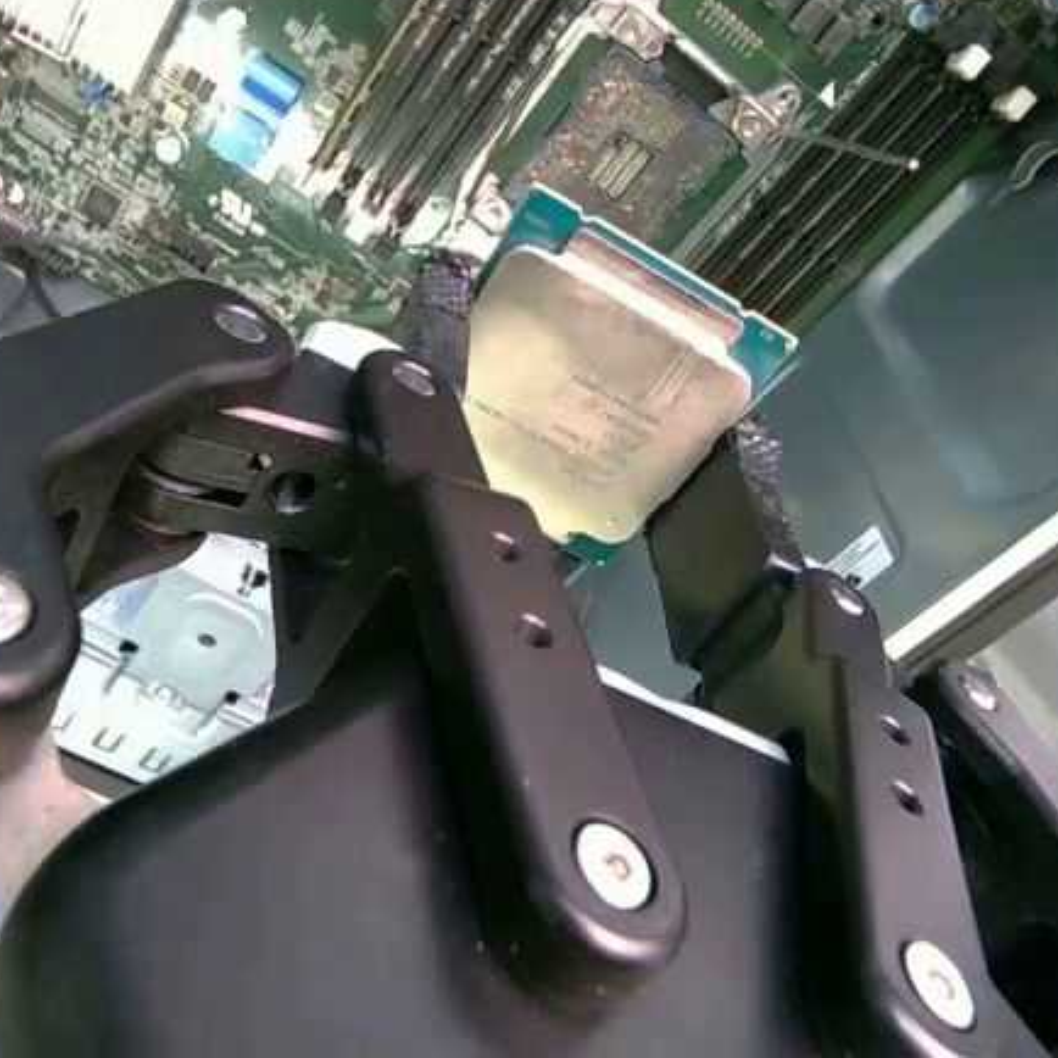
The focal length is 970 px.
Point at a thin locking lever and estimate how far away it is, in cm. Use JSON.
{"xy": [869, 149], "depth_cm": 30.3}
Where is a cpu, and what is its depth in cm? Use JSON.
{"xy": [608, 396], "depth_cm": 14.3}
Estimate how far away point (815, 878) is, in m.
0.08
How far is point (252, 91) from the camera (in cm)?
29.7
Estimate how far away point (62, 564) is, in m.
0.07
